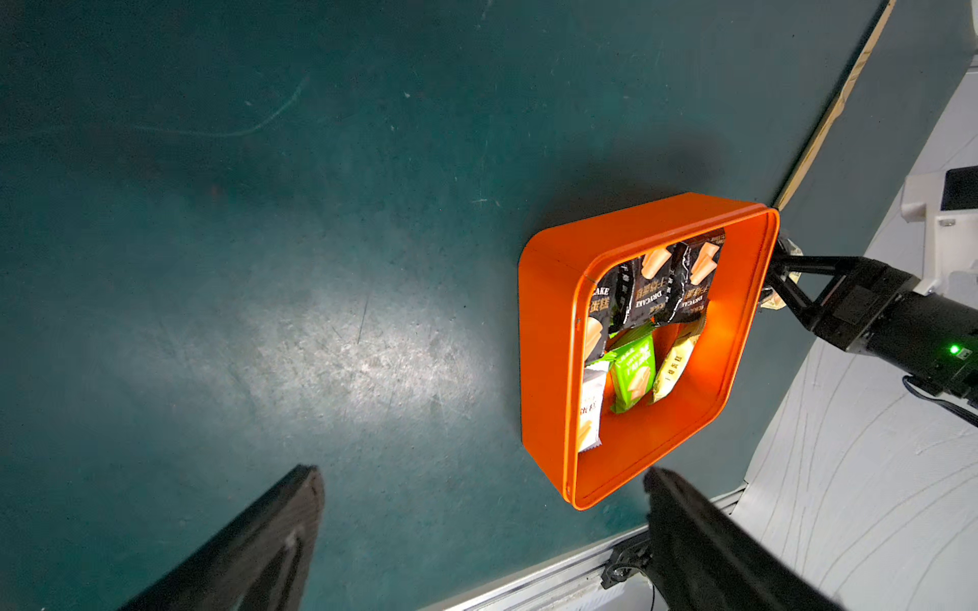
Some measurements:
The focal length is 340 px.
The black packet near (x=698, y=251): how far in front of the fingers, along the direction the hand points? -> 17.0 cm
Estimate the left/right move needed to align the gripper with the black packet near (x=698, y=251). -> 15.2 cm to the right
